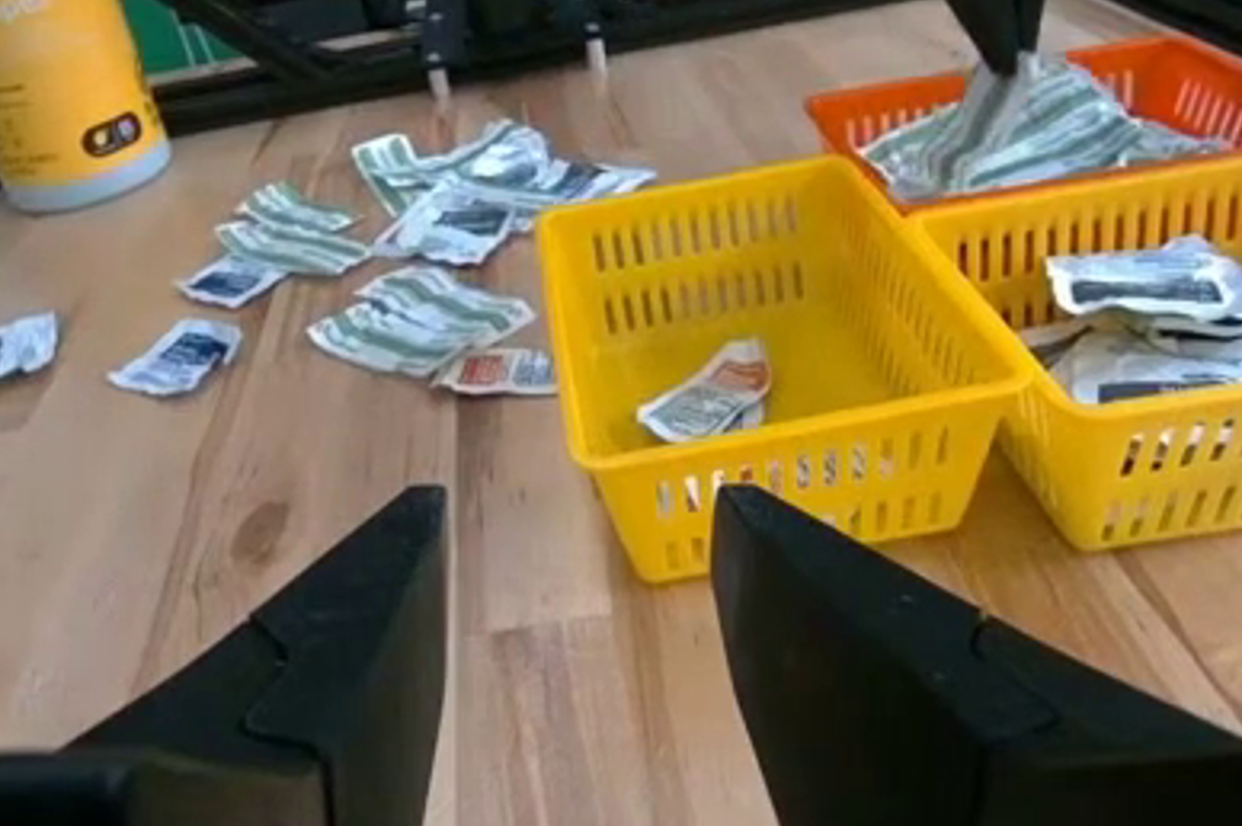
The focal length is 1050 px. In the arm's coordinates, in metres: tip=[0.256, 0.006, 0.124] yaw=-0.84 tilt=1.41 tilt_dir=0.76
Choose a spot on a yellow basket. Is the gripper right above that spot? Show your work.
Yellow basket: pixel (1198, 318)
Going straight down, the gripper lands: below the picture
Offset right in the picture ≈ 0.163 m
Offset up in the picture ≈ 0.158 m
Picture right, in the arm's axes = (cos(yaw), sin(yaw)) = (cos(-0.84), sin(-0.84)) = (0.667, -0.745)
Picture up, in the arm's axes = (-sin(yaw), cos(yaw)) = (0.745, 0.667)
Move = offset right × picture right + offset up × picture up = 0.163 × (0.667, -0.745) + 0.158 × (0.745, 0.667) = (0.226, -0.016) m
Goal = tip + move = (0.256, 0.006) + (0.226, -0.016) = (0.482, -0.010) m
Length of the move = √(0.226² + (-0.016)²) = 0.227 m
Lined up (within 0.02 m)? 0.227 ≥ 0.02, so no
